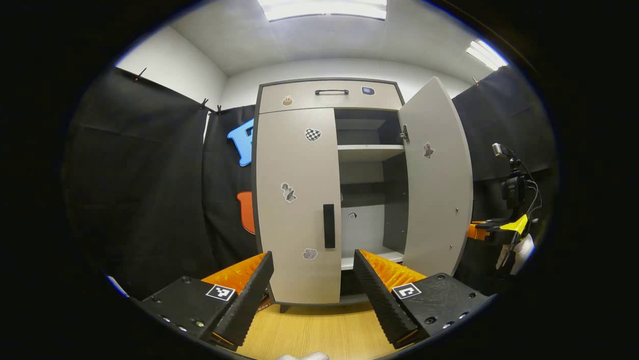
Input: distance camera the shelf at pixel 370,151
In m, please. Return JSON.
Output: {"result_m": 0.213}
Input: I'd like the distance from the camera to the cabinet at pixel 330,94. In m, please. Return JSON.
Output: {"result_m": 0.200}
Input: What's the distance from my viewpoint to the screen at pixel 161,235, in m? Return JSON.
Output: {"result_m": null}
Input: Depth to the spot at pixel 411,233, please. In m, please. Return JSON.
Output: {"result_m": 0.185}
